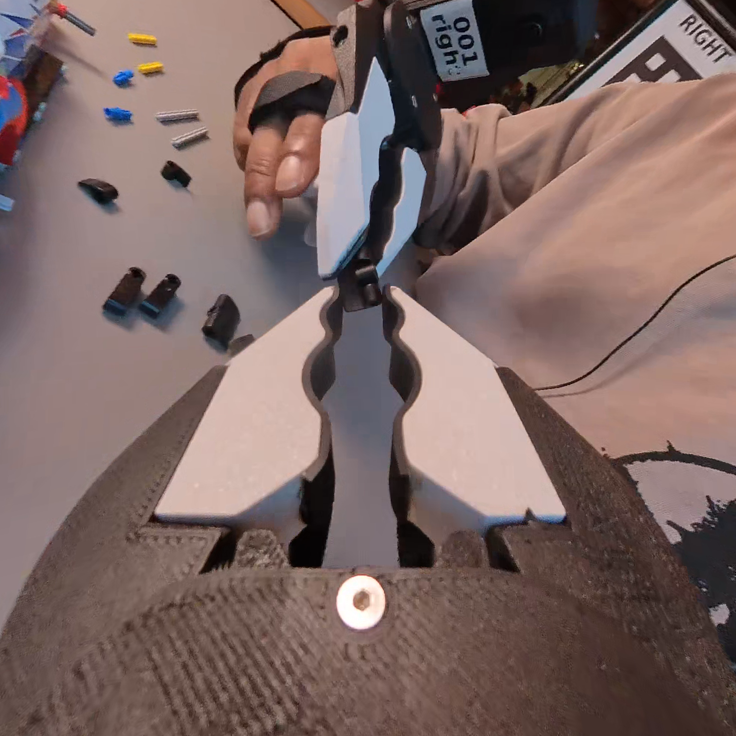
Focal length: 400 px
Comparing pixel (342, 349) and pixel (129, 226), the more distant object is pixel (342, 349).
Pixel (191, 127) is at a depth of 253 mm.
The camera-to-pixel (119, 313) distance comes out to 159 mm.
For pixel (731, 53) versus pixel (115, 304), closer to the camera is pixel (115, 304).
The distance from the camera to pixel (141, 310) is 168 mm.
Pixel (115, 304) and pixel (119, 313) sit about 5 mm from each other.
